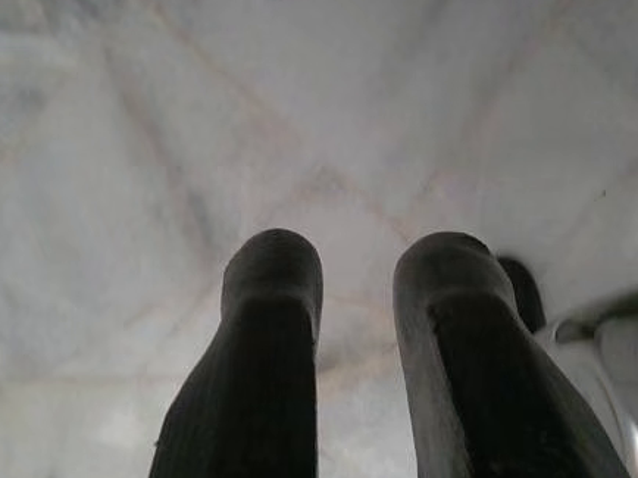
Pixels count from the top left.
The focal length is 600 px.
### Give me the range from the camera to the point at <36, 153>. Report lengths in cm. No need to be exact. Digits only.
69

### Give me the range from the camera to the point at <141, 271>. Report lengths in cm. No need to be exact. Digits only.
67

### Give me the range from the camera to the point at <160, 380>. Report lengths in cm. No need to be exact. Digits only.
68

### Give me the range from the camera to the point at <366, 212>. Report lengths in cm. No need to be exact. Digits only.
62

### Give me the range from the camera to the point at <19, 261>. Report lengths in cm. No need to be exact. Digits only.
71

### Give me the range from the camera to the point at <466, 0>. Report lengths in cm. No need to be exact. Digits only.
59

